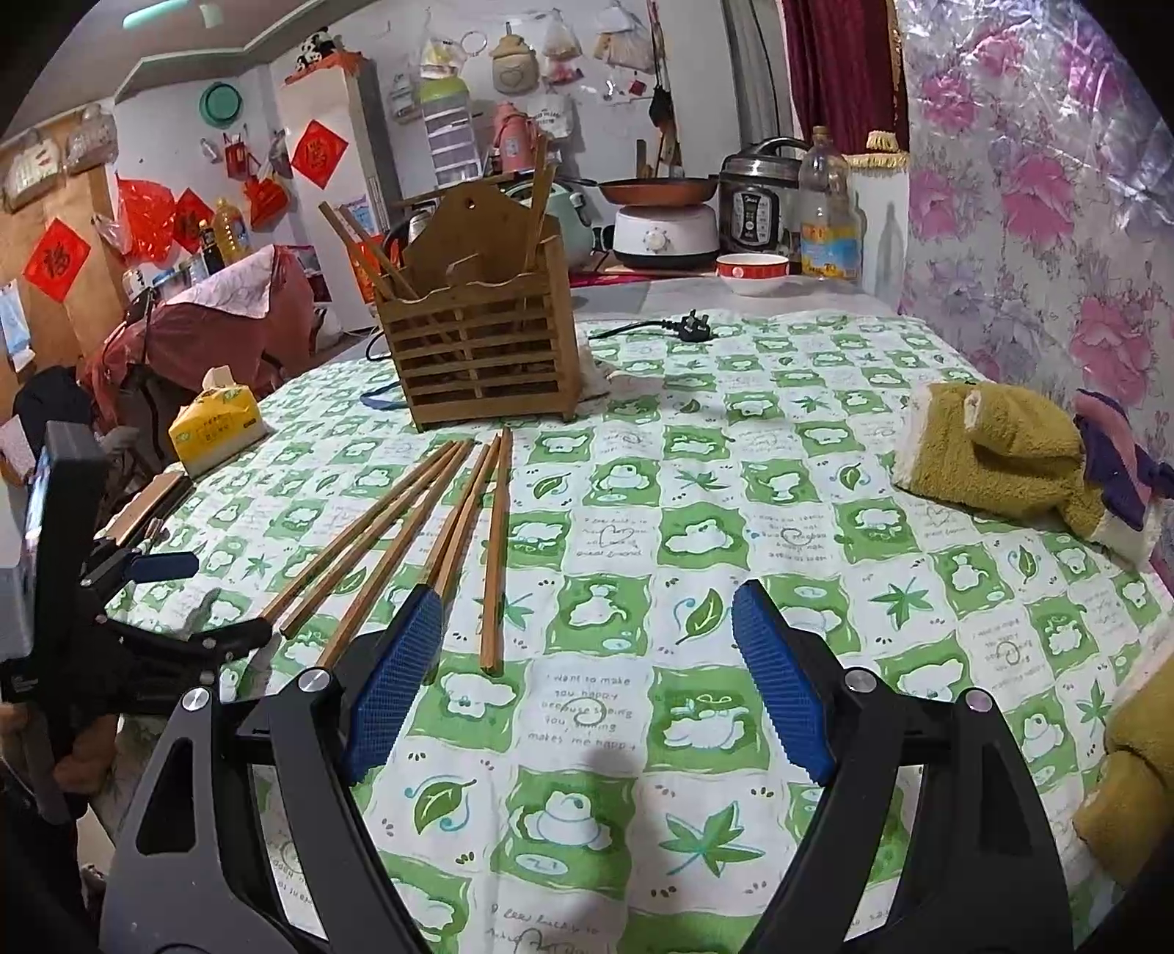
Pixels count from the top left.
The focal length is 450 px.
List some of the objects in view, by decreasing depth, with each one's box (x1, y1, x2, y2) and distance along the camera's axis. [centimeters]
pink thermos: [493, 101, 536, 173]; 165.1 cm
white electric cooker: [613, 204, 719, 270]; 79.7 cm
brown frying pan: [558, 176, 718, 207]; 72.5 cm
black rice cooker: [719, 137, 810, 261]; 72.0 cm
red and white bowl: [717, 253, 789, 296]; 61.5 cm
plastic oil bottle: [798, 126, 860, 283]; 59.0 cm
yellow tissue pack: [169, 367, 268, 478]; 38.7 cm
wooden chopstick: [280, 443, 459, 637]; 27.2 cm
wooden chopstick: [522, 136, 557, 272]; 23.4 cm
wooden chopstick: [429, 437, 500, 605]; 21.5 cm
wooden chopstick: [260, 442, 456, 623]; 21.2 cm
wooden chopstick: [317, 441, 473, 668]; 20.1 cm
wooden chopstick: [479, 427, 513, 674]; 17.4 cm

